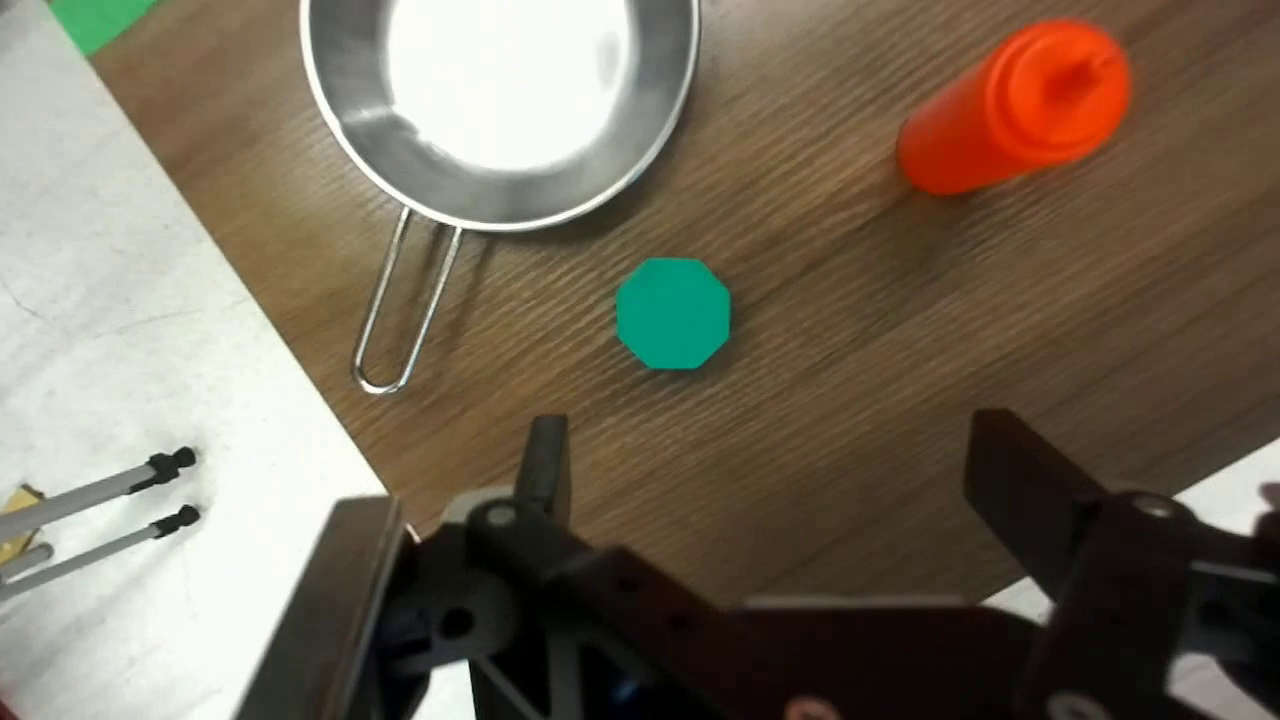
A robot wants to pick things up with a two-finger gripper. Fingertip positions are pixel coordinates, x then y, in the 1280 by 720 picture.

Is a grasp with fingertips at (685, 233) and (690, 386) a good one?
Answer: Yes

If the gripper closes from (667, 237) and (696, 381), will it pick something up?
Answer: Yes

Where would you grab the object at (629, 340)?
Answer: [[596, 311], [753, 312]]

